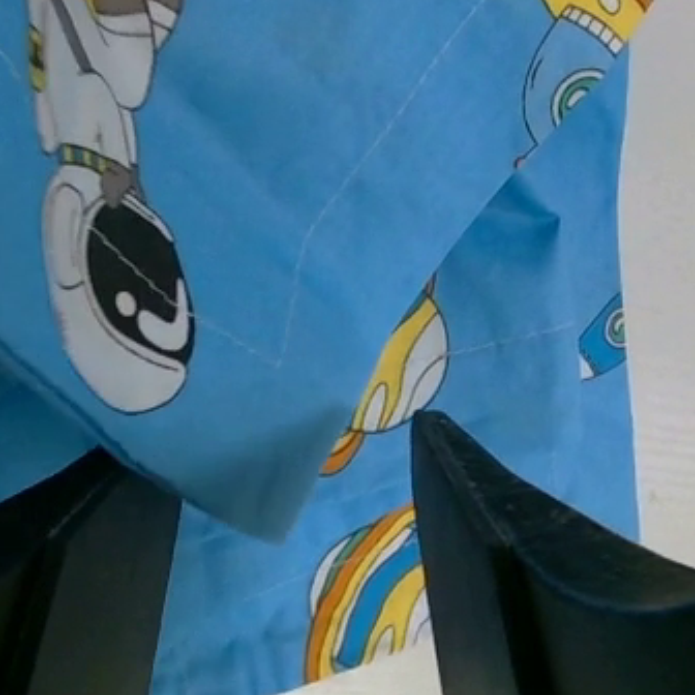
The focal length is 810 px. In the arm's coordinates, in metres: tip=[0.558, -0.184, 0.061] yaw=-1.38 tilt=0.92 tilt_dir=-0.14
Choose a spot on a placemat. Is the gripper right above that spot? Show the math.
Placemat: pixel (257, 449)
Spot straight below the gripper: (292, 424)
Gap right in the picture ~ -0.011 m
Gap up in the picture ~ -0.001 m
Picture right, in the arm's axes = (cos(yaw), sin(yaw)) = (cos(-1.38), sin(-1.38)) = (0.190, -0.982)
Picture up, in the arm's axes = (-sin(yaw), cos(yaw)) = (0.982, 0.190)
Move = gap right * picture right + gap up * picture up = -0.011 * (0.190, -0.982) + (-0.001) * (0.982, 0.190) = (-0.003, 0.011) m
New position = tip + move = (0.558, -0.184) + (-0.003, 0.011) = (0.555, -0.173) m
Distance to move = sqrt((-0.003)**2 + 0.011**2) = 0.011 m
Lined up (within 0.02 m)? 0.011 < 0.02, so yes
